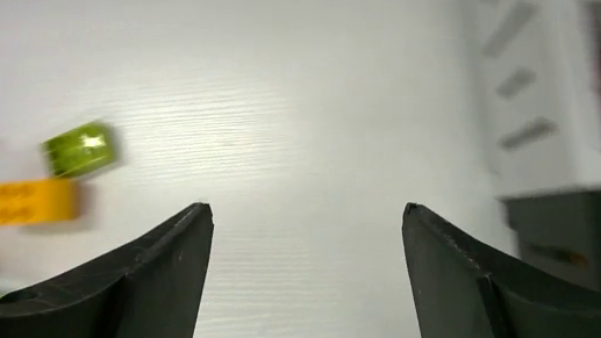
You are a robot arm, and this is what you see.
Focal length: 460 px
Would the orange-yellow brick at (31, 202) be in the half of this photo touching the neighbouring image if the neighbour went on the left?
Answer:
yes
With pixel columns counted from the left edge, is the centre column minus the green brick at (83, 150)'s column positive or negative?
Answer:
positive
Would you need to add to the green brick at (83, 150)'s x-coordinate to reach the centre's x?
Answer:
yes
